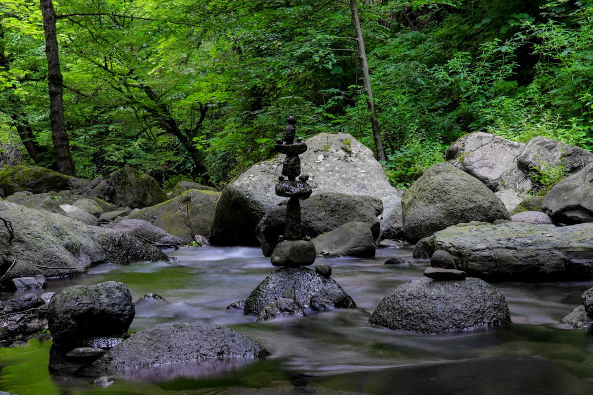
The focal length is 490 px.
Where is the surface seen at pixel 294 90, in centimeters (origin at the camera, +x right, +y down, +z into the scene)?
(-6, -317, 1445)

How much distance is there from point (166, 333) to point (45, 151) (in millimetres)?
21823

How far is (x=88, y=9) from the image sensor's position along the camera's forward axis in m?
15.6

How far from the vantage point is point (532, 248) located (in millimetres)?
5316

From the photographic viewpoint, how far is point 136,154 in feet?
69.6

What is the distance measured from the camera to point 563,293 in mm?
4812

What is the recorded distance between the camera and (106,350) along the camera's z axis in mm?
3391

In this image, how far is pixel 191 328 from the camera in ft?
10.8

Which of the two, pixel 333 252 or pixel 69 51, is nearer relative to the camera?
pixel 333 252

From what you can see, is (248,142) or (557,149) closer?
(557,149)

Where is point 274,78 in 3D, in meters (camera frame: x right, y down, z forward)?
(-0.59, -3.17, 12.93)

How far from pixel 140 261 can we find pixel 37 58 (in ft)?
47.6

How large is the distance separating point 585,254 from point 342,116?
9.97m

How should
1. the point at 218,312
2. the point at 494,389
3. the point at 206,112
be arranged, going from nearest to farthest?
1. the point at 494,389
2. the point at 218,312
3. the point at 206,112

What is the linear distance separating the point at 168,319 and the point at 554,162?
25.9ft

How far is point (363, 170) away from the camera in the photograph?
9773 mm

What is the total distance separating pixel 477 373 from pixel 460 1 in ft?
42.8

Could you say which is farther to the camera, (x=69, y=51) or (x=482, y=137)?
(x=69, y=51)

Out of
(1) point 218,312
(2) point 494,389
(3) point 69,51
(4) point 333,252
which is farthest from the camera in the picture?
(3) point 69,51

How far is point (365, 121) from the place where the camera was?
13.3 metres

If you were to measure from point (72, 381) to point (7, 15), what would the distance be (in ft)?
65.8

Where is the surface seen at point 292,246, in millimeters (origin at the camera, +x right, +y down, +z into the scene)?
(-39, 461, 4617)

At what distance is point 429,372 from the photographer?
2852mm
